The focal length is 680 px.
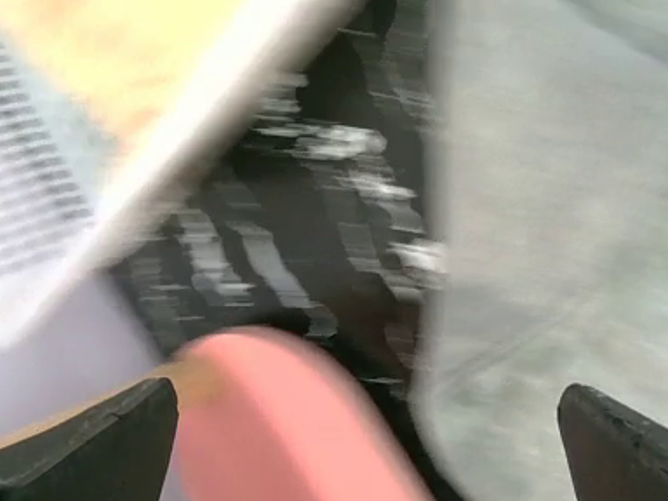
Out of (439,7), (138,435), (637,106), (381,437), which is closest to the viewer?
(138,435)

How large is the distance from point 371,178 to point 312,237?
5.3 centimetres

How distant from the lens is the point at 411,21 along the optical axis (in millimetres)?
306

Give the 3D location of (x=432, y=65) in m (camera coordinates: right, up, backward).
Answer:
(0.044, 0.081, -0.305)

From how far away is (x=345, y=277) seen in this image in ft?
1.191

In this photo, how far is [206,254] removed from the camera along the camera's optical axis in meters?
0.428

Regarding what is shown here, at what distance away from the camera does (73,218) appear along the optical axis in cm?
47.1

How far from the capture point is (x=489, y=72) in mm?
288

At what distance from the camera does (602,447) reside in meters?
0.119

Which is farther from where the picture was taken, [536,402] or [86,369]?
[86,369]

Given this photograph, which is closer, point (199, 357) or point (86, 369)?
point (199, 357)

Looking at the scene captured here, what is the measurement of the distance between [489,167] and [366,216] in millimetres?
73

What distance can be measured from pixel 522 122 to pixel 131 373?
367mm

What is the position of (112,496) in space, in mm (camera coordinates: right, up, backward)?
(-38, -42, -114)

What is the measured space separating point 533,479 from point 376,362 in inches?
3.97

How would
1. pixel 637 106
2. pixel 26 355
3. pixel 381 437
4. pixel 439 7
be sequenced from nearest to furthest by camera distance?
pixel 637 106, pixel 439 7, pixel 381 437, pixel 26 355

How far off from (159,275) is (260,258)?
99 millimetres

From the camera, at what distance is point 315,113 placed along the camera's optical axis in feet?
1.151

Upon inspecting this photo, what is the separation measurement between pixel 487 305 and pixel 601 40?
0.401 ft

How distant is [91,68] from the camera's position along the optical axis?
1.272 ft

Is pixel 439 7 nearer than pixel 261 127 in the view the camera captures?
Yes

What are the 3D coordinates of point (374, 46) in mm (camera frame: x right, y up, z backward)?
(19, 93, -321)

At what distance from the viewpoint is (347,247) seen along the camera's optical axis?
35.8cm
